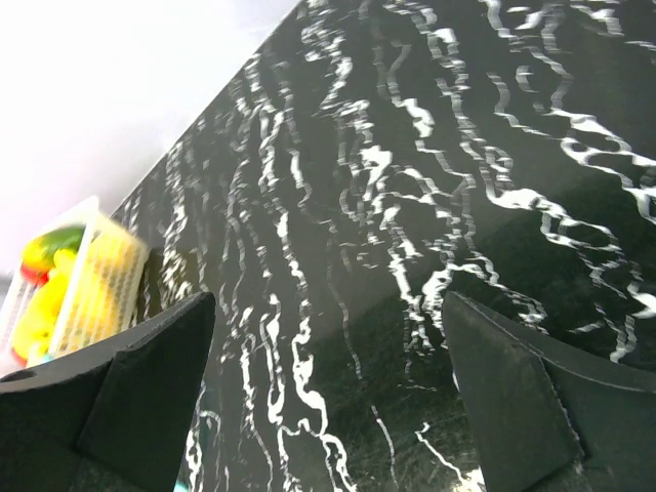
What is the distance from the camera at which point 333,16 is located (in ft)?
1.64

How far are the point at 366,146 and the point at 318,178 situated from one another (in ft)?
0.20

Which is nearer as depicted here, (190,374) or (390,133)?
(190,374)

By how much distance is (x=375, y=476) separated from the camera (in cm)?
27.7

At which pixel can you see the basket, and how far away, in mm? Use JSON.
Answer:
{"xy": [97, 287], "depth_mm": 542}

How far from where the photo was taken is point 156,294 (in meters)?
0.57

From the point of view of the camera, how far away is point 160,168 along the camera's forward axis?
717 millimetres

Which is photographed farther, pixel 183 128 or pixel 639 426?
pixel 183 128

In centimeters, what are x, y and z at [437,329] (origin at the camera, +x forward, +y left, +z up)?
(28.2, -7.4, -5.6)

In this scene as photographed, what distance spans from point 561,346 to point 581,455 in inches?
1.17

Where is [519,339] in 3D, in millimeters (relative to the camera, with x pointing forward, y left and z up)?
(98, -46, -22)

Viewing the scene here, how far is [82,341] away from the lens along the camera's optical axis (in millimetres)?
513

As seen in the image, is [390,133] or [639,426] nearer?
[639,426]

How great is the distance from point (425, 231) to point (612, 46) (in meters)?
0.17

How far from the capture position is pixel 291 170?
0.45 metres

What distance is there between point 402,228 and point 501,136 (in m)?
0.10

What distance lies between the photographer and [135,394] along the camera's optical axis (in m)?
0.09

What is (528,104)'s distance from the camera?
29.0 cm
